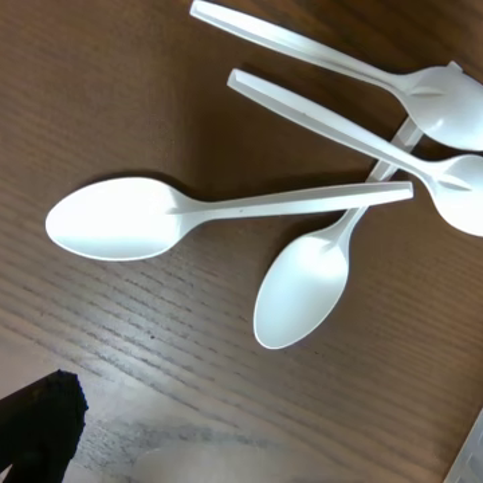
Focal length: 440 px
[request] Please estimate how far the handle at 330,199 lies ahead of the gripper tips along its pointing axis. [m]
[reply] 0.123
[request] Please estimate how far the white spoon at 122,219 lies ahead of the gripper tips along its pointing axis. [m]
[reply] 0.110
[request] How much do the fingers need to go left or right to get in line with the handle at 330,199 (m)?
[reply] right by 0.023
